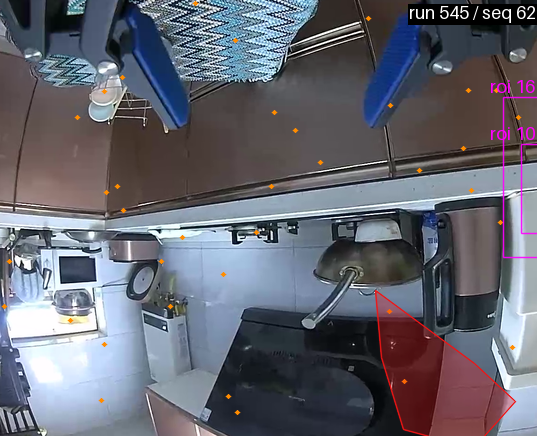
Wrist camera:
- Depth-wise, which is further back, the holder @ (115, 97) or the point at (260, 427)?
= point at (260, 427)
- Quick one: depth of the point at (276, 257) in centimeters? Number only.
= 129.2
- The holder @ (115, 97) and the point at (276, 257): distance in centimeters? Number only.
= 99.3
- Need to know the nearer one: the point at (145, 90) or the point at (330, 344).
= point at (145, 90)
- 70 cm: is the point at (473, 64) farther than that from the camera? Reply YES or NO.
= NO
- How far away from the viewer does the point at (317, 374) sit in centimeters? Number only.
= 83.4
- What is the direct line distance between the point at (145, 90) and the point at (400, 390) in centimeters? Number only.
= 97.8
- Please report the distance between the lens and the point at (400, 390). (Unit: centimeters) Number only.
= 71.7
